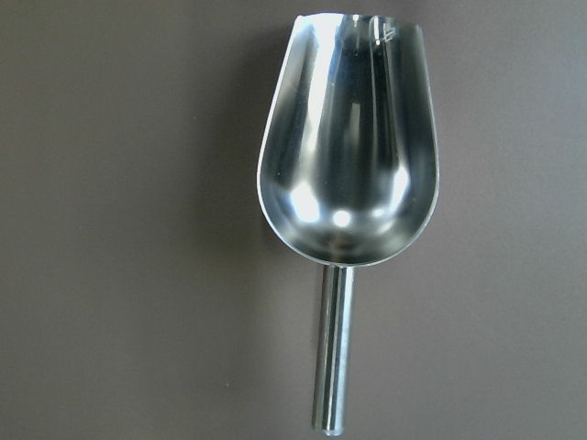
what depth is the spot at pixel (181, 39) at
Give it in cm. 25.0
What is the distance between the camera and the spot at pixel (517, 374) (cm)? 27.5
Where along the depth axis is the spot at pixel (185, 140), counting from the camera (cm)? 25.8
